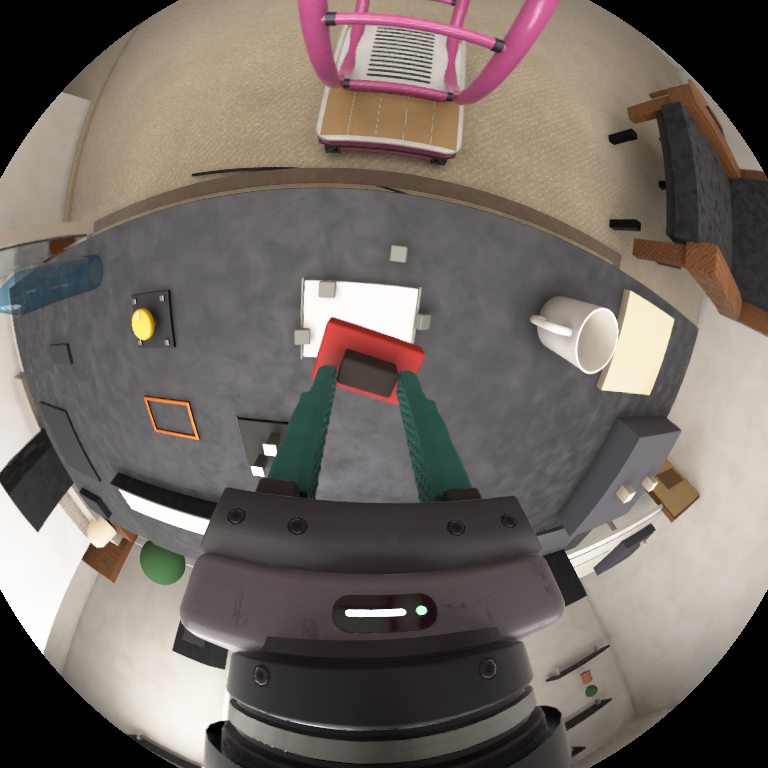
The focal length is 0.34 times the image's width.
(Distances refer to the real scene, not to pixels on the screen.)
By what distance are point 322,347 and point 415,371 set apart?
0.066 meters

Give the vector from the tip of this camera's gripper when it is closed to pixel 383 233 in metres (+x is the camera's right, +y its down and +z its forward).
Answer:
(0.010, -0.177, 0.111)

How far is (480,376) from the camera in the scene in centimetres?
37.2

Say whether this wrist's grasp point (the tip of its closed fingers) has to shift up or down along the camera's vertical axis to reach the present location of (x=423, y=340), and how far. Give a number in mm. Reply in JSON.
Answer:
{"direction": "up", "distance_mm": 55}

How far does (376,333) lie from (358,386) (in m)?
0.041

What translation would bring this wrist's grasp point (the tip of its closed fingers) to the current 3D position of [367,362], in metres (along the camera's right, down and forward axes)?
(0.001, -0.010, -0.009)

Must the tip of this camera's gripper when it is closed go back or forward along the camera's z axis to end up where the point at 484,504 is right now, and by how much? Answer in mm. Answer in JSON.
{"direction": "back", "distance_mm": 106}

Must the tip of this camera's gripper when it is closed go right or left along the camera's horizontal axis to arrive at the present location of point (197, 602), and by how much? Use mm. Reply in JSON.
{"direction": "left", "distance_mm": 24}

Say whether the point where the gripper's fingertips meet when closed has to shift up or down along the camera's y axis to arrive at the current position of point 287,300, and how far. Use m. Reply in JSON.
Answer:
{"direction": "up", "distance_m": 0.103}

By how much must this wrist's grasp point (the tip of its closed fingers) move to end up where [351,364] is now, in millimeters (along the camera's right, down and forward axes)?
(-8, -9, -13)

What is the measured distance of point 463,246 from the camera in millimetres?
290

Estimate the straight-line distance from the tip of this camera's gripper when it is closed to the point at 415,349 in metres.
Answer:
0.039

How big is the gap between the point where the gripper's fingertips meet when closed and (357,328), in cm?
3.5

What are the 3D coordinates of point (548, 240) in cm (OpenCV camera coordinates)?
(23.5, -20.5, 28.5)

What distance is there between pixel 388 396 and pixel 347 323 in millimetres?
57

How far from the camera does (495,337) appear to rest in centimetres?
34.7

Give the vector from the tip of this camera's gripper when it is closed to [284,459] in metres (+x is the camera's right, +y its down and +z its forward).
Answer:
(-0.023, 0.029, -0.085)

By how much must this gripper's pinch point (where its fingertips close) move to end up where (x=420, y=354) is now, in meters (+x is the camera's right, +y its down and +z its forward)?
(0.036, -0.017, 0.009)

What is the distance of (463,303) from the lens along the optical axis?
0.323 m

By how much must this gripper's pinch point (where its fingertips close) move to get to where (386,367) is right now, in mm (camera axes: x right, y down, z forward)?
(12, -8, -4)
